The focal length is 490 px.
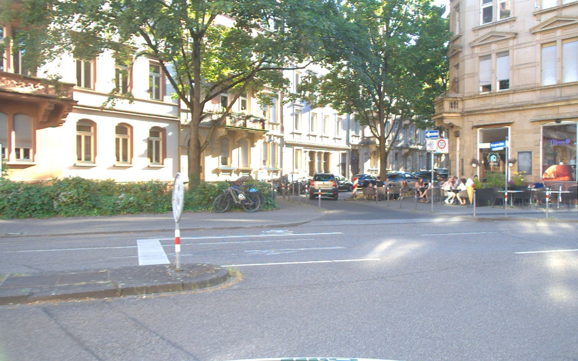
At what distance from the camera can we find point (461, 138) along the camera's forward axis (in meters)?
27.7

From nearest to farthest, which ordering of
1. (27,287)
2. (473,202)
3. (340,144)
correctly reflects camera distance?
(27,287), (473,202), (340,144)

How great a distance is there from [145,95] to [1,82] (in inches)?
328

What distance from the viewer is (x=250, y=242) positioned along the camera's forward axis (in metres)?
11.2

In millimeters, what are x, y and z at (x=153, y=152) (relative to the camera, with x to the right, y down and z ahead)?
(-8732, -1469, 30337)

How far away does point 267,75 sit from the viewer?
2771 cm

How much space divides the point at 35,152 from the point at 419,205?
18.9 meters

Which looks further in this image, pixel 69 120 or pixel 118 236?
pixel 69 120

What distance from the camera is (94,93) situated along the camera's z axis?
26.5 meters

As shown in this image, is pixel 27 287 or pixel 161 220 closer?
pixel 27 287

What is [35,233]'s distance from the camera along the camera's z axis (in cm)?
1339

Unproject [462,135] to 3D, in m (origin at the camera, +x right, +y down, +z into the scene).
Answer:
(9.85, -2.32, 28.34)

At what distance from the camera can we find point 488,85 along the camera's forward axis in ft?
88.6

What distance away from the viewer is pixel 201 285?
20.9 feet

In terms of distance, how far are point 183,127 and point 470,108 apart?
17760mm

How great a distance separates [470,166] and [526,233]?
15.4 meters

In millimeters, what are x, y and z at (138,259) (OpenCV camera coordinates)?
(-2822, 1421, 8806)

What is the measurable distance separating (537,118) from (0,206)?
78.8 ft

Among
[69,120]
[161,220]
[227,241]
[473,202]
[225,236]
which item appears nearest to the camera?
[227,241]

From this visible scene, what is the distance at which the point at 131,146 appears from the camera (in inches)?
1136

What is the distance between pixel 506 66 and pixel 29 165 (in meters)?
24.9

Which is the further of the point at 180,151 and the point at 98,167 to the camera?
the point at 180,151

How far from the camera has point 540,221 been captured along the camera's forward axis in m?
17.0
